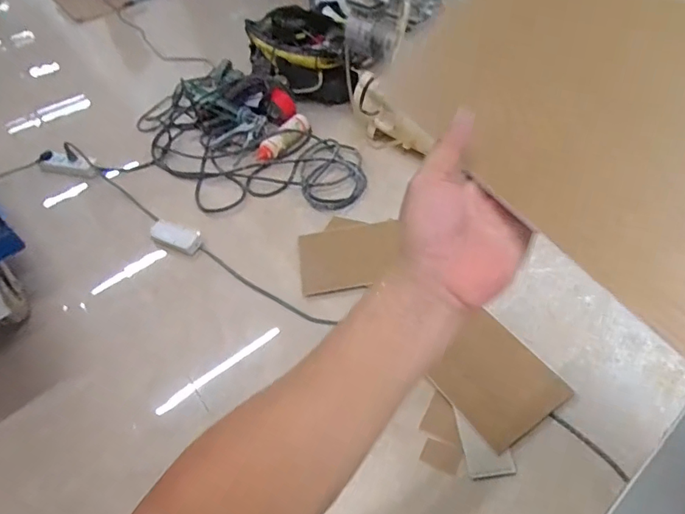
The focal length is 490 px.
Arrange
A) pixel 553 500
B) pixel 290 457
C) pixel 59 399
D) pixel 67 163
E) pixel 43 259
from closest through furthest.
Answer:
pixel 290 457
pixel 553 500
pixel 59 399
pixel 43 259
pixel 67 163

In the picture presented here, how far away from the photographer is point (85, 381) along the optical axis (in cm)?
93.9

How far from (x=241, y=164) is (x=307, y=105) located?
0.330 metres

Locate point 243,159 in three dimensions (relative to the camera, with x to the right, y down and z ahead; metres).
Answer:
(-0.300, -0.297, 1.501)

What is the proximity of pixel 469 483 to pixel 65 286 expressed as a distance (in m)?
1.037

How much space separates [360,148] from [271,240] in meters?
0.417

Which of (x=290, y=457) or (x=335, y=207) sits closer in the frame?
(x=290, y=457)

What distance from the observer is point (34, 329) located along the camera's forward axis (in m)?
1.194

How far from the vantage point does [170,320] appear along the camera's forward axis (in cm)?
104.4

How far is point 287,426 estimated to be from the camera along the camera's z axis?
0.324 m

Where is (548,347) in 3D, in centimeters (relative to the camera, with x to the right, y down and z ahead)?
(39.3, 17.2, 92.7)

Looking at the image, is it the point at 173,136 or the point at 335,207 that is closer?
the point at 335,207

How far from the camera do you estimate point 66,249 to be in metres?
1.190

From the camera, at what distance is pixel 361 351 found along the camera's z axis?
1.056 feet

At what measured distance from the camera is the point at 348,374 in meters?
0.321

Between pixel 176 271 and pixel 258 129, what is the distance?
1.734ft

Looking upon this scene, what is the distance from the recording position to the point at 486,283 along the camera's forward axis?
336 mm

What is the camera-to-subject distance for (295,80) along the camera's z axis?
1618 millimetres

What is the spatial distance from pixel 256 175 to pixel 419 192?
3.770 ft

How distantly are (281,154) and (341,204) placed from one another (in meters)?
0.299

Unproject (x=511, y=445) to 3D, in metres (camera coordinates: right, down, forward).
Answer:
(0.280, 0.311, 0.804)

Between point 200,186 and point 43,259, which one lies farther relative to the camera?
point 200,186

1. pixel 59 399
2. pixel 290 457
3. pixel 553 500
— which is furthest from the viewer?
pixel 59 399
